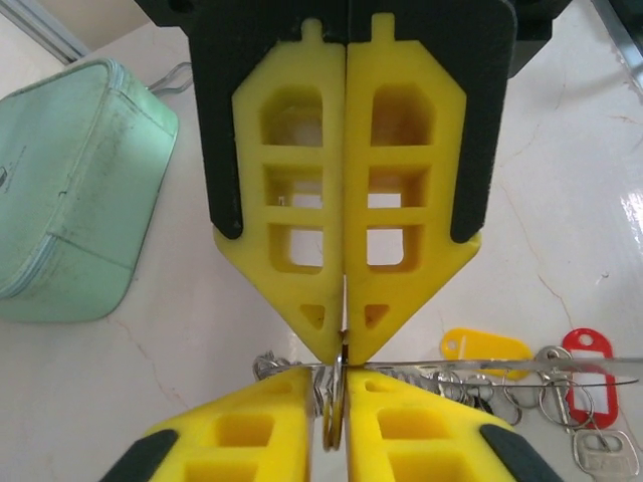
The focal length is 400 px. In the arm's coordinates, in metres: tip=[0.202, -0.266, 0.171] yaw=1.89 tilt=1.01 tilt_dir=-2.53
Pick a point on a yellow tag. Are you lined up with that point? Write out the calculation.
Yellow tag: pixel (463, 343)
Spot straight below the gripper: (448, 424)
Gap right in the picture ≈ 0.015 m
Gap up in the picture ≈ 0.042 m
Picture right, in the arm's axes = (cos(yaw), sin(yaw)) = (cos(1.89), sin(1.89)) = (-0.314, 0.949)
Picture up, in the arm's axes = (-sin(yaw), cos(yaw)) = (-0.949, -0.314)
Move = gap right × picture right + gap up × picture up = 0.015 × (-0.314, 0.949) + 0.042 × (-0.949, -0.314) = (-0.045, 0.001) m
New position = tip + move = (0.202, -0.266) + (-0.045, 0.001) = (0.157, -0.265) m
Length of the move = √((-0.045)² + 0.001²) = 0.045 m
Lined up (within 0.02 m)? 0.045 ≥ 0.02, so no
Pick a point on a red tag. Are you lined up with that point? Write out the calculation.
Red tag: pixel (584, 341)
Spot straight below the gripper: (448, 424)
Gap right in the picture ≈ 0.075 m
Gap up in the picture ≈ 0.036 m
Picture right, in the arm's axes = (cos(yaw), sin(yaw)) = (cos(1.89), sin(1.89)) = (-0.314, 0.949)
Picture up, in the arm's axes = (-sin(yaw), cos(yaw)) = (-0.949, -0.314)
Move = gap right × picture right + gap up × picture up = 0.075 × (-0.314, 0.949) + 0.036 × (-0.949, -0.314) = (-0.058, 0.060) m
New position = tip + move = (0.202, -0.266) + (-0.058, 0.060) = (0.144, -0.206) m
Length of the move = √((-0.058)² + 0.060²) = 0.083 m
Lined up (within 0.02 m)? 0.083 ≥ 0.02, so no
